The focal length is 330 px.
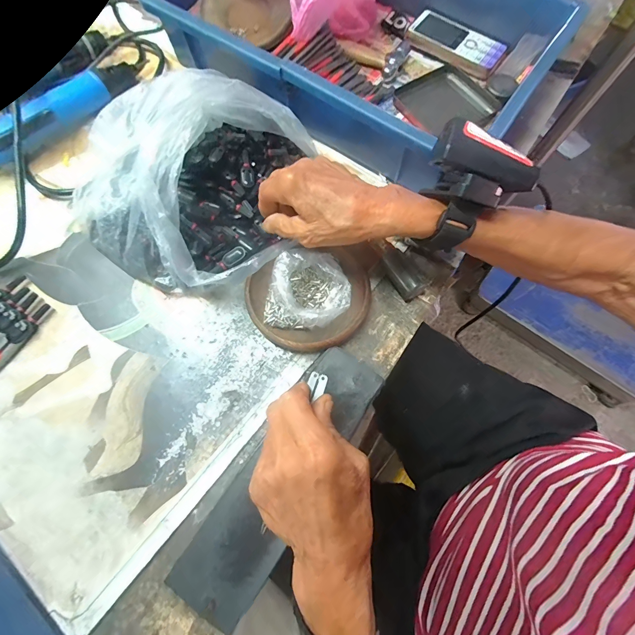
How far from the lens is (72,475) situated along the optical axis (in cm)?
26.8

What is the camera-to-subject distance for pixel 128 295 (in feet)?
1.06

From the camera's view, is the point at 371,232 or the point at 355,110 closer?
the point at 371,232

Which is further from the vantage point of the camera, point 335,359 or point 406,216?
point 335,359

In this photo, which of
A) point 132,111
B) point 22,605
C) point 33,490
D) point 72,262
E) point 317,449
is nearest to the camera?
point 317,449

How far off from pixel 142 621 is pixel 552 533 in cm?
29.8

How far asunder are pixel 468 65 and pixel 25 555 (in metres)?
0.67

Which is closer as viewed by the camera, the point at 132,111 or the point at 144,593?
the point at 144,593

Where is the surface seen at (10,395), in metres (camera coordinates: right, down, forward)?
(-0.271, 0.069, 0.289)

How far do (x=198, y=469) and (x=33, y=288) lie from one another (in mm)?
241

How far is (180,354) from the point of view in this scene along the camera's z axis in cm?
30.7

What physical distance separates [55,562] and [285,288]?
273 mm

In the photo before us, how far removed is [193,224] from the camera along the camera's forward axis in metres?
0.31

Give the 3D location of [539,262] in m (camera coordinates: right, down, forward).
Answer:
(0.169, -0.042, 0.250)

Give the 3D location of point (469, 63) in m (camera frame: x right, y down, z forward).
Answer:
(0.192, -0.321, 0.414)

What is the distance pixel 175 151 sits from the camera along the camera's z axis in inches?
10.62

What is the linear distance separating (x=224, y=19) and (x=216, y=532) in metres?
0.53

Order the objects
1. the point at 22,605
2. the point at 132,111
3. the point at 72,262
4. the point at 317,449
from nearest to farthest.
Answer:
1. the point at 317,449
2. the point at 22,605
3. the point at 132,111
4. the point at 72,262

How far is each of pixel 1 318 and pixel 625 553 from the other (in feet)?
1.65

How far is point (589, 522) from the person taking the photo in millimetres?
220

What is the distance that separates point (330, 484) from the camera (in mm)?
179

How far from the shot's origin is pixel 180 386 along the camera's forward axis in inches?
11.51

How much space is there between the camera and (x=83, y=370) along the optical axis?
298mm
